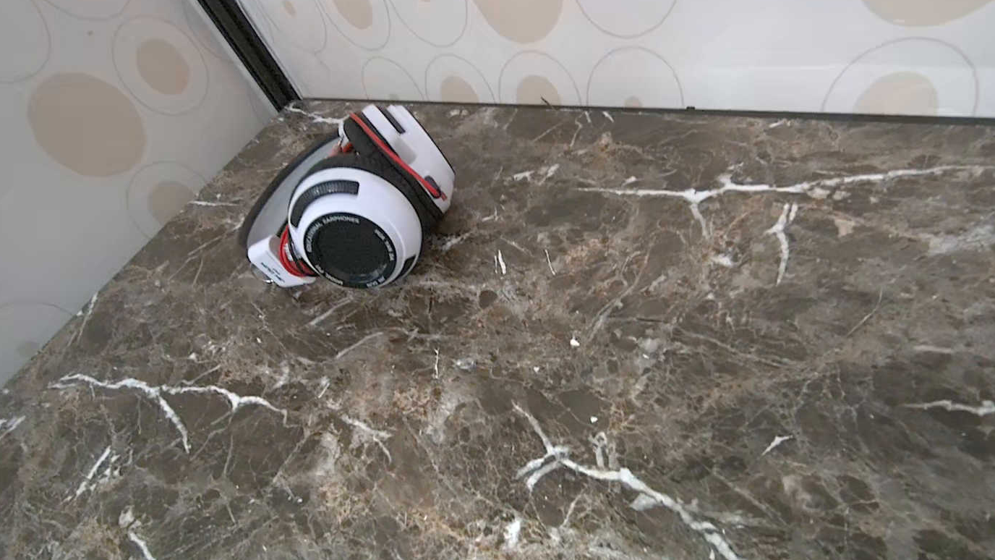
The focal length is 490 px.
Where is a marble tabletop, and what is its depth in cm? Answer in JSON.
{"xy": [753, 360], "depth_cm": 29.1}
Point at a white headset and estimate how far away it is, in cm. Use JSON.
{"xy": [354, 210], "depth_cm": 34.6}
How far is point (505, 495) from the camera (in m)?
0.287
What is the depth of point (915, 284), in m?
0.289
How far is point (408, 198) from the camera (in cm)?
37.5
